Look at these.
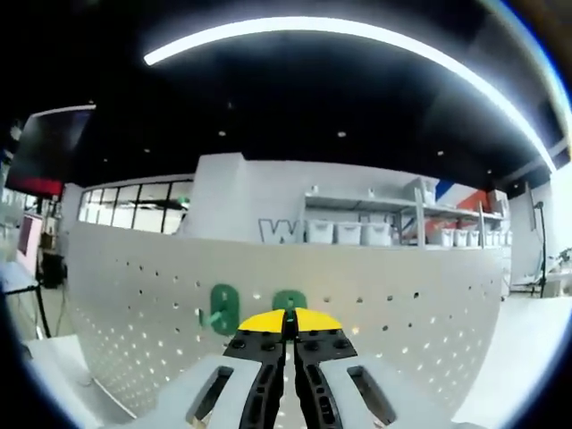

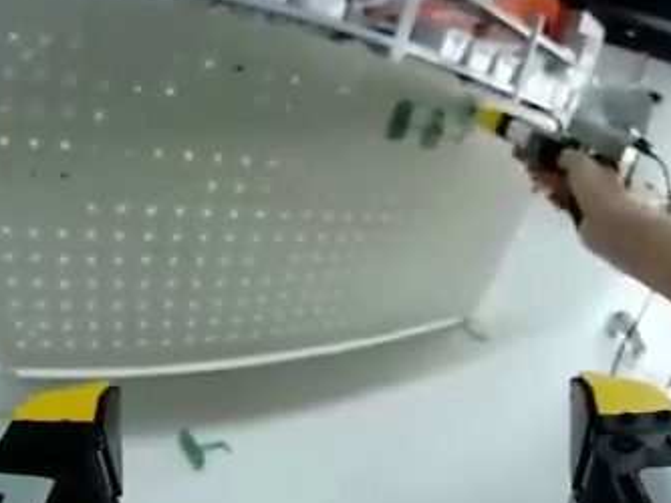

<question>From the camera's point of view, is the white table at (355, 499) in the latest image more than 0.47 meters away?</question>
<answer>no</answer>
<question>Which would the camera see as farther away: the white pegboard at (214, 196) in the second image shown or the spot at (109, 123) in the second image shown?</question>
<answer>Comparing how far the white pegboard at (214, 196) in the second image shown and the spot at (109, 123) in the second image shown are from the camera, the farther is the white pegboard at (214, 196) in the second image shown.</answer>
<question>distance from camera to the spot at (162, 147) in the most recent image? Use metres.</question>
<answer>Along the camera's viewing axis, the spot at (162, 147) in the most recent image is 0.31 meters out.</answer>
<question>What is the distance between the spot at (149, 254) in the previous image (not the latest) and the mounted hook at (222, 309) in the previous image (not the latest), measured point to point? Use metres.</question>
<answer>The direct distance between the spot at (149, 254) in the previous image (not the latest) and the mounted hook at (222, 309) in the previous image (not the latest) works out to 0.09 meters.</answer>
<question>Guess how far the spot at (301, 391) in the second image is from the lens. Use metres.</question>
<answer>The spot at (301, 391) in the second image sits 0.48 meters from the camera.</answer>
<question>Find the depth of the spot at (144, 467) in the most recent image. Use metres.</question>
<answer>The scene depth at the spot at (144, 467) in the most recent image is 0.33 meters.</answer>
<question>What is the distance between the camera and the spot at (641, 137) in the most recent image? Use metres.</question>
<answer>The estimated depth of the spot at (641, 137) in the most recent image from the camera is 0.31 meters.</answer>
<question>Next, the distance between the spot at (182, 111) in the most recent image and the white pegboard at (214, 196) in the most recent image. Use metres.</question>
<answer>The Euclidean distance from the spot at (182, 111) in the most recent image to the white pegboard at (214, 196) in the most recent image measures 0.08 meters.</answer>
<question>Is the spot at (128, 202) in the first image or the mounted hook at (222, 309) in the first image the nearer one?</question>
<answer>Between the spot at (128, 202) in the first image and the mounted hook at (222, 309) in the first image, the lens is nearest to the mounted hook at (222, 309) in the first image.</answer>
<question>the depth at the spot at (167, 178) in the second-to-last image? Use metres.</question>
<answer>The spot at (167, 178) in the second-to-last image has a depth from the camera of 3.45 meters.</answer>
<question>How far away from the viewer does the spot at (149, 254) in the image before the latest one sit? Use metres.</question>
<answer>The camera sees the spot at (149, 254) in the image before the latest one at a depth of 0.15 meters.</answer>
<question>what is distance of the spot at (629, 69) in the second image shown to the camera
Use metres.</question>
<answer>The spot at (629, 69) in the second image shown has a depth from the camera of 3.90 meters.</answer>
